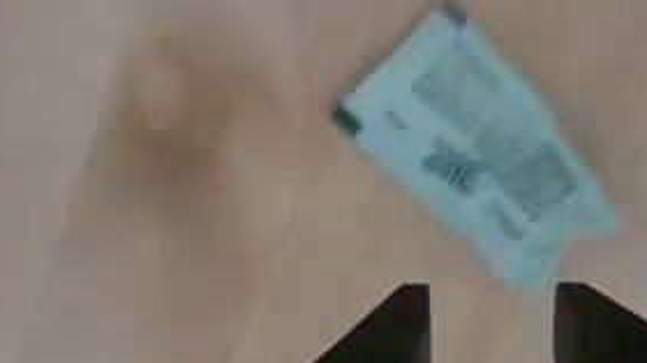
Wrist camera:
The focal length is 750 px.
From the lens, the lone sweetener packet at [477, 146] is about 161 mm away.
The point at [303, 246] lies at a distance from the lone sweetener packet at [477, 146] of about 45 mm.
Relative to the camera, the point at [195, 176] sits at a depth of 169 mm.
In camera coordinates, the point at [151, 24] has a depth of 160 mm.
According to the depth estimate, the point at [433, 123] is 161 mm from the camera.
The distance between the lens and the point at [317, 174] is 167 mm.
